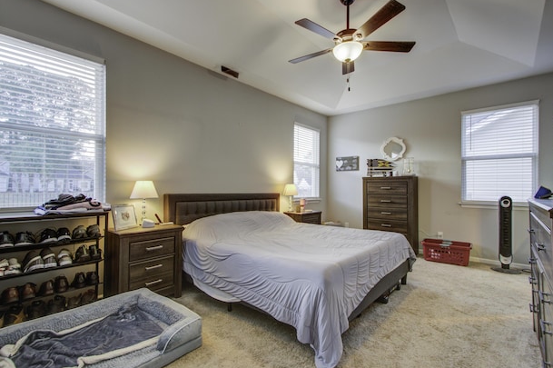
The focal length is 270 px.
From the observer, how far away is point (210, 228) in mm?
3242

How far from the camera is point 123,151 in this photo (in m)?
3.08

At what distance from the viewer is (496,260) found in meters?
4.32

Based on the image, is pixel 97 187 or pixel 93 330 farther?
pixel 97 187

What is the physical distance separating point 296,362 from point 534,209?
6.76 ft

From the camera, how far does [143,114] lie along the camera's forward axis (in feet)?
10.6

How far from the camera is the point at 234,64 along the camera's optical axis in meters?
3.76

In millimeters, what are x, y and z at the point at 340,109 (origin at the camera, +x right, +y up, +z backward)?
(1416, 1637, -5855)

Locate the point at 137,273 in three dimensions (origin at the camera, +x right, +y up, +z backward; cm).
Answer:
(-141, -91, -269)

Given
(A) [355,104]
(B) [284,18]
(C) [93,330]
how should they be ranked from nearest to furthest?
(C) [93,330] < (B) [284,18] < (A) [355,104]

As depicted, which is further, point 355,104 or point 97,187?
point 355,104

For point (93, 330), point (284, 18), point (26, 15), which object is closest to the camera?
point (93, 330)

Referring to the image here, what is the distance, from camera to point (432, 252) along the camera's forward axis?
14.7 feet

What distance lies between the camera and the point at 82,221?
2.78m

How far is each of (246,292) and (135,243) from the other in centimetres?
124

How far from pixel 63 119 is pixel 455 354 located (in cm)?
410

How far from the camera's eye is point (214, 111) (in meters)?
4.02

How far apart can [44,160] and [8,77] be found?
0.77m

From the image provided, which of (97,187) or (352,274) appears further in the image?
(97,187)

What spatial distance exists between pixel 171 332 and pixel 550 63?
553 cm

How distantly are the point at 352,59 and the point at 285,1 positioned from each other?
1.08 m

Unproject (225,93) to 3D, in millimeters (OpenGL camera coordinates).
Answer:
(-799, 1424, -4174)

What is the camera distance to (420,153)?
5083 mm
